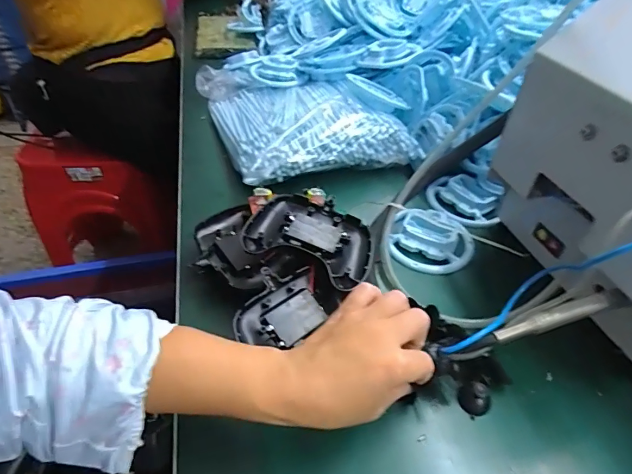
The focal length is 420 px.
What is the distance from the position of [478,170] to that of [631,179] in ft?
0.842

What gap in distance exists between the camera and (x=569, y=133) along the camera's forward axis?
345 millimetres

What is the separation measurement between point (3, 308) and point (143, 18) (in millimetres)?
939

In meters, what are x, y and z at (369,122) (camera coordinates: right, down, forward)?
(0.073, -0.157, 0.575)

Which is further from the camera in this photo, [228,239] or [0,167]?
[0,167]

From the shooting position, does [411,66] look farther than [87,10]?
No

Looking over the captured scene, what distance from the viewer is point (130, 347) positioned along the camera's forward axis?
26.7cm

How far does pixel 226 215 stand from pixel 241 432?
0.774ft

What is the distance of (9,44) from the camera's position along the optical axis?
82.52 inches

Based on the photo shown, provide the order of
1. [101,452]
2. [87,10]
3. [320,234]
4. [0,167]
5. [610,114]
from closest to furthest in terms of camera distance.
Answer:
[101,452] → [610,114] → [320,234] → [87,10] → [0,167]

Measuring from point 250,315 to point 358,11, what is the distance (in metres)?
0.632

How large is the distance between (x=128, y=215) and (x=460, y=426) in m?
1.031

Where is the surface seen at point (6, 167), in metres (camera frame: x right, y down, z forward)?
(-1.612, -0.363, 2.158)

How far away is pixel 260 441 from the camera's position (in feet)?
1.050

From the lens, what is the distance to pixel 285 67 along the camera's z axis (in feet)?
2.447

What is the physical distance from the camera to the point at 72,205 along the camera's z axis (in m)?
1.135

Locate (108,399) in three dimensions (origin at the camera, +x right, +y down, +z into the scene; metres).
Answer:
(-0.128, 0.100, 0.256)

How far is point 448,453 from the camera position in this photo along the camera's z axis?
0.323 m

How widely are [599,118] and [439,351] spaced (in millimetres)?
216

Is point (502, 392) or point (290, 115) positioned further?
point (290, 115)

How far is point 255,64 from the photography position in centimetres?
76.3

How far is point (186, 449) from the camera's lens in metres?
0.304

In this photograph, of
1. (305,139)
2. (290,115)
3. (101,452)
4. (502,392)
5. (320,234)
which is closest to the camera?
(101,452)
